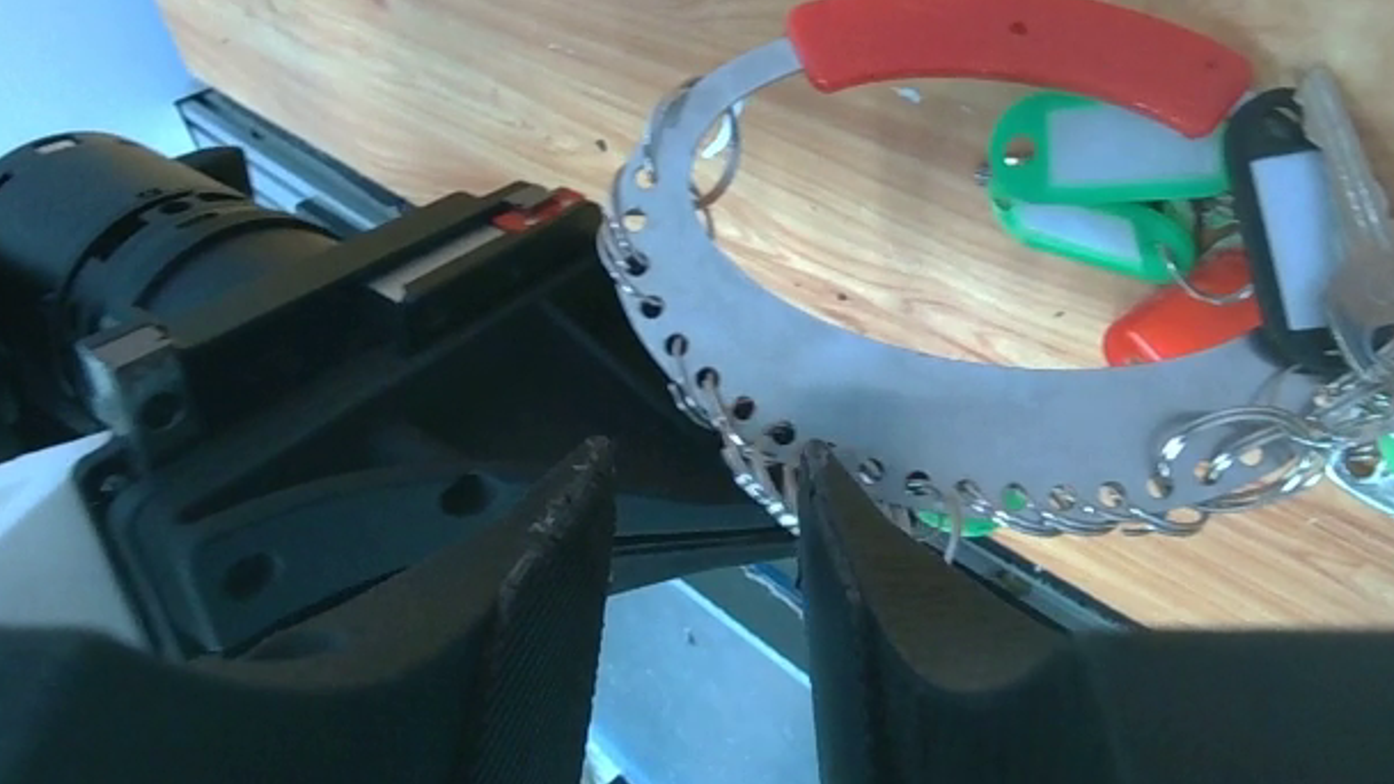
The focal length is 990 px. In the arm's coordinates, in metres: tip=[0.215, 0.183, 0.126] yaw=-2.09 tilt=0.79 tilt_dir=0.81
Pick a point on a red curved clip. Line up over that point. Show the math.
Red curved clip: at (899, 33)
Where the gripper would land: (1032, 211)
Gap right in the image ≈ -0.017 m
Gap up in the image ≈ 0.041 m
Image right, in the arm's axes = (cos(yaw), sin(yaw)) = (cos(-2.09), sin(-2.09)) = (-0.496, -0.868)
Image up, in the arm's axes = (-sin(yaw), cos(yaw)) = (0.868, -0.496)
Move = gap right × image right + gap up × image up = -0.017 × (-0.496, -0.868) + 0.041 × (0.868, -0.496) = (0.044, -0.006) m
New position = tip + move = (0.215, 0.183) + (0.044, -0.006) = (0.259, 0.177) m
Length of the move = √(0.044² + (-0.006)²) = 0.044 m
Lined up before the move (within 0.02 m)? 0.044 ≥ 0.02, so no
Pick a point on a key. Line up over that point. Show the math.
Key: at (1392, 292)
Where the gripper would land: (1032, 211)
Gap right in the image ≈ 0.064 m
Gap up in the image ≈ 0.021 m (measured parallel to the ground, though from here the point appears below the landing spot)
Image right, in the arm's axes = (cos(yaw), sin(yaw)) = (cos(-2.09), sin(-2.09)) = (-0.496, -0.868)
Image up, in the arm's axes = (-sin(yaw), cos(yaw)) = (0.868, -0.496)
Move = gap right × image right + gap up × image up = 0.064 × (-0.496, -0.868) + 0.021 × (0.868, -0.496) = (-0.014, -0.066) m
New position = tip + move = (0.215, 0.183) + (-0.014, -0.066) = (0.201, 0.117) m
Length of the move = √((-0.014)² + (-0.066)²) = 0.067 m
Lined up before the move (within 0.02 m)? 0.067 ≥ 0.02, so no
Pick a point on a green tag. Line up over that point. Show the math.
Green tag: at (1081, 152)
Where the gripper would land: (1032, 211)
Gap right in the image ≈ 0.007 m
Gap up in the image ≈ 0.016 m
Image right, in the arm's axes = (cos(yaw), sin(yaw)) = (cos(-2.09), sin(-2.09)) = (-0.496, -0.868)
Image up, in the arm's axes = (-sin(yaw), cos(yaw)) = (0.868, -0.496)
Move = gap right × image right + gap up × image up = 0.007 × (-0.496, -0.868) + 0.016 × (0.868, -0.496) = (0.010, -0.014) m
New position = tip + move = (0.215, 0.183) + (0.010, -0.014) = (0.225, 0.169) m
Length of the move = √(0.010² + (-0.014)²) = 0.017 m
Lined up before the move (within 0.02 m)? 0.017 < 0.02, so yes
